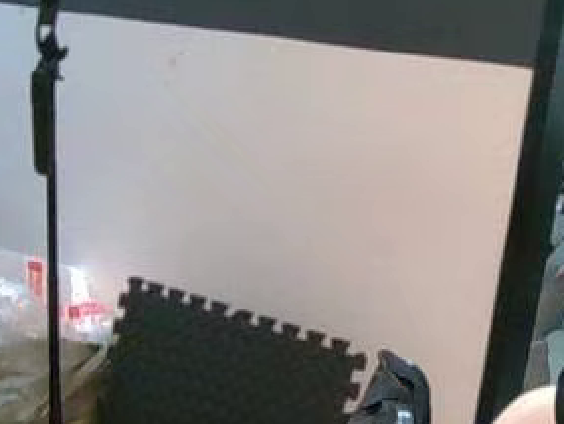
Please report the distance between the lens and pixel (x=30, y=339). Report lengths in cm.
144.5 cm.

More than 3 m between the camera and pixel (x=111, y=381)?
Nope.

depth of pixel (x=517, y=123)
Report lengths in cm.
120.2 cm.

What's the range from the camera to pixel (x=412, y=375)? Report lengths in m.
0.098 m.

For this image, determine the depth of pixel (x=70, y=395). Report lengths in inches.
54.3 in.

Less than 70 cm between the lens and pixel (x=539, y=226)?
Nope.

